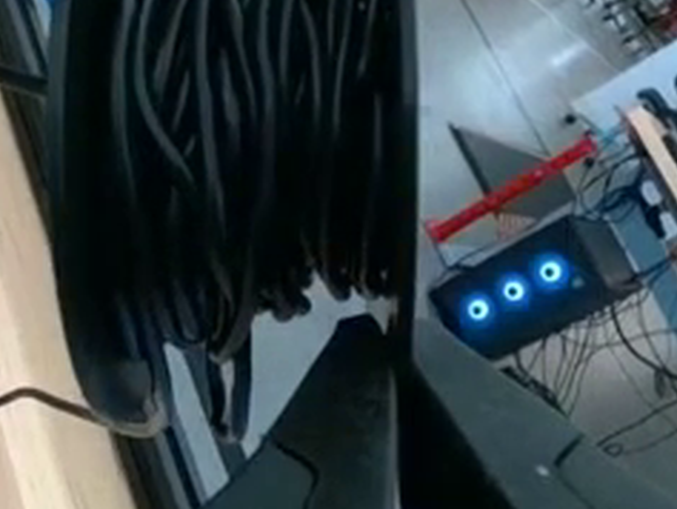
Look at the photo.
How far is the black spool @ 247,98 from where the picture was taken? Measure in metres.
Roughly 0.10 meters
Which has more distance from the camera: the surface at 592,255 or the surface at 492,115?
The surface at 492,115
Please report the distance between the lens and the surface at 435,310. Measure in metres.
Roughly 2.75 meters
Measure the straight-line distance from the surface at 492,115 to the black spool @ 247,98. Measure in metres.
Roughly 4.20 meters
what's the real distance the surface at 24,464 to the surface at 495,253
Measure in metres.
Roughly 2.44 meters
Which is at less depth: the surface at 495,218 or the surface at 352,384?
The surface at 352,384
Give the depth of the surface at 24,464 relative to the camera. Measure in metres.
Roughly 0.34 meters
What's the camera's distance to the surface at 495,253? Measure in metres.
Roughly 2.71 meters
